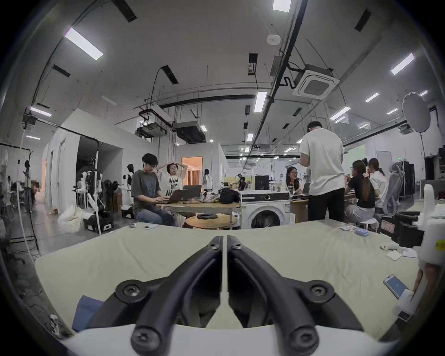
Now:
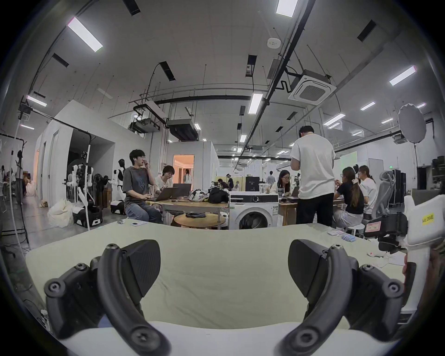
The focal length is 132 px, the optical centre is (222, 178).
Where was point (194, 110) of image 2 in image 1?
[200, 112]
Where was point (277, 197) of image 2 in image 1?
[288, 194]
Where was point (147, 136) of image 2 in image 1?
[154, 140]
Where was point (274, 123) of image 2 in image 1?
[280, 120]
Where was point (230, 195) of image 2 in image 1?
[241, 195]
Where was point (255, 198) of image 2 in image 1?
[266, 196]
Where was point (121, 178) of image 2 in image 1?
[130, 183]
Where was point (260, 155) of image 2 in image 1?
[268, 154]
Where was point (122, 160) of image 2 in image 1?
[130, 165]
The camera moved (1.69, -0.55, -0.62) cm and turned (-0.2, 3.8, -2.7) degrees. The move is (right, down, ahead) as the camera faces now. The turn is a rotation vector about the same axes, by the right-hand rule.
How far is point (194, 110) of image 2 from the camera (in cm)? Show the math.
In image 1: (200, 112)
Lens distortion: too large to triangulate
Estimated depth ≈ 684.6 cm
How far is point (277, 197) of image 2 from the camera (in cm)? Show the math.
In image 1: (288, 194)
Lens distortion: too large to triangulate
Estimated depth ≈ 148.9 cm
